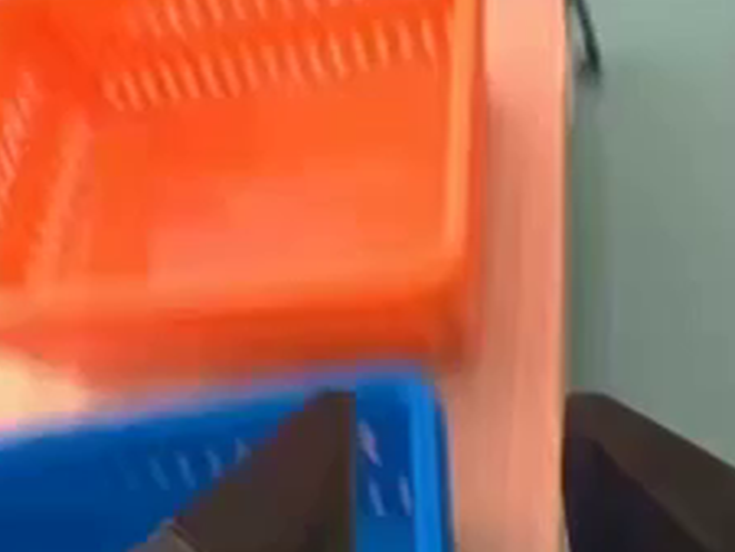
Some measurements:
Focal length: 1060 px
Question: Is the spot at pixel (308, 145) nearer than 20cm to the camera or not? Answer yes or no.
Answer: No

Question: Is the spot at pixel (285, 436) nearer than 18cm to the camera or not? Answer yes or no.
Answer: Yes

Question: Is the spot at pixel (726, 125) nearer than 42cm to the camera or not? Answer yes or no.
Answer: Yes

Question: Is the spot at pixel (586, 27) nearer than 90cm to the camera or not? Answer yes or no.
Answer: Yes

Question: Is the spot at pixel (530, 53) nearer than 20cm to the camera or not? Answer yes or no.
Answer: No

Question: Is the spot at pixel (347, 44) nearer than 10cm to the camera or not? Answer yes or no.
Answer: No

